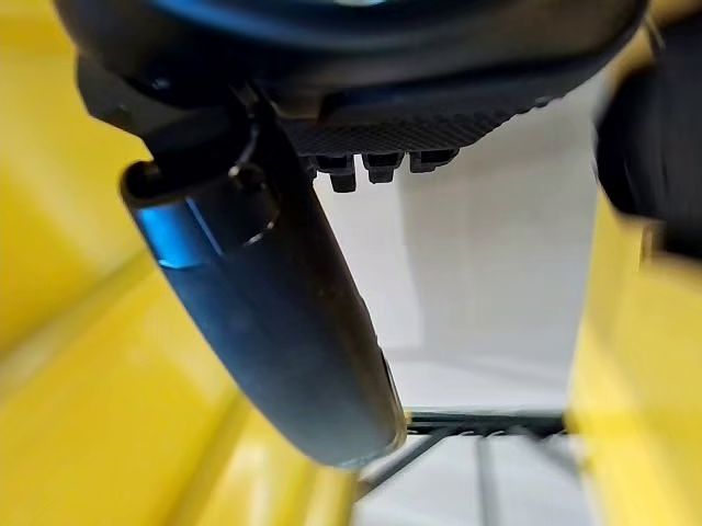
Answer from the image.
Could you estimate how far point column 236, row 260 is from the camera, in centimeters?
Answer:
About 4.9 centimeters
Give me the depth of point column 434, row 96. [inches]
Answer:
About 1.9 inches
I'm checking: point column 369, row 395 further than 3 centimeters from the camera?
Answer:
Yes
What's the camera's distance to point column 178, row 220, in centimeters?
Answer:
About 4.7 centimeters
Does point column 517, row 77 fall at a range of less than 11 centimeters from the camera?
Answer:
Yes
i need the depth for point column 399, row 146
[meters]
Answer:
About 0.068 meters
